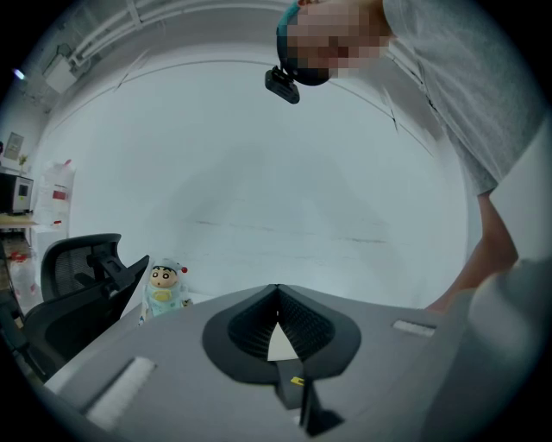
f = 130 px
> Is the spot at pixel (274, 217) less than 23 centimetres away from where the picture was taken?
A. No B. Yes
A
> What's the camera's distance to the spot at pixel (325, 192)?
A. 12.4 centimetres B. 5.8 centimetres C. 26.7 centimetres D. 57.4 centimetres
D
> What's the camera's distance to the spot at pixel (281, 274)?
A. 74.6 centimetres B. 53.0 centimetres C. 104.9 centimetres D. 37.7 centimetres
B
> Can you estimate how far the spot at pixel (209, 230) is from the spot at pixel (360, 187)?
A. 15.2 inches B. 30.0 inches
B
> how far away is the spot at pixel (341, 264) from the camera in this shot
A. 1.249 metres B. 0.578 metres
B
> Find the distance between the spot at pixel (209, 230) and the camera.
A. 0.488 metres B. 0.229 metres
A
